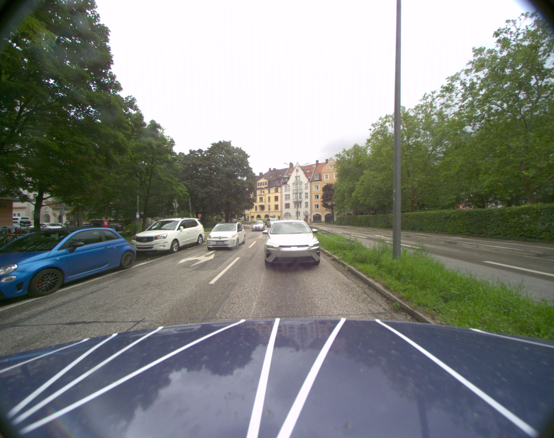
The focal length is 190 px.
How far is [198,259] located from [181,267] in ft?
4.26

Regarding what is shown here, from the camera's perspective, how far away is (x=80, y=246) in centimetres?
632

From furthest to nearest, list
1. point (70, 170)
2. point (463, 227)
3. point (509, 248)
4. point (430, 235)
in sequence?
point (430, 235) > point (463, 227) > point (509, 248) > point (70, 170)

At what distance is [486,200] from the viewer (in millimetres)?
40797

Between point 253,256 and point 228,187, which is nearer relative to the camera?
point 253,256

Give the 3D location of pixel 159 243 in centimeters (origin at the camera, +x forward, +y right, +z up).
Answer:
(899, -547, -103)

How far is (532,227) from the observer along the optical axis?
34.0 ft

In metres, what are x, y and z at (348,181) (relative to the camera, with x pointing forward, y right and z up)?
(32.98, 12.01, 6.68)

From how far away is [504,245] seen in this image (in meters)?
10.2

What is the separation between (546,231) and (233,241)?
52.3ft

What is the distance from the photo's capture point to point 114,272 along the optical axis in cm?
613

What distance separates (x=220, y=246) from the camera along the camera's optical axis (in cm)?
997

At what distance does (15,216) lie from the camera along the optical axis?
19.2 meters

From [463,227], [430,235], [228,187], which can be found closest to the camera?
[463,227]

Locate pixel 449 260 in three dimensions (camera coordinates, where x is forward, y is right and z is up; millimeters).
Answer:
(7456, 6570, -1515)

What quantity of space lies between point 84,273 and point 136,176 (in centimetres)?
1410

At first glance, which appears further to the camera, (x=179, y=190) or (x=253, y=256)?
(x=179, y=190)

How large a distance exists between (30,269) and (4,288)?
1.46 ft

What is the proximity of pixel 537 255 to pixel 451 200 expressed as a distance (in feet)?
115

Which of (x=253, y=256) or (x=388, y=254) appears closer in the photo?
(x=388, y=254)

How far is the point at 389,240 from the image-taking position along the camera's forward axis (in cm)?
1405

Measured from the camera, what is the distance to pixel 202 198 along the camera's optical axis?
30990mm

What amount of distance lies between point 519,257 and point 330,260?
26.0 ft
